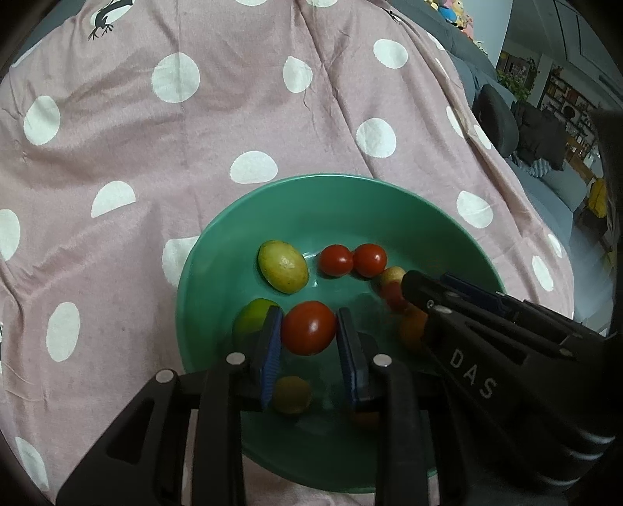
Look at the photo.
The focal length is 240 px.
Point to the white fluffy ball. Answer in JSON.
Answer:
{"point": null}
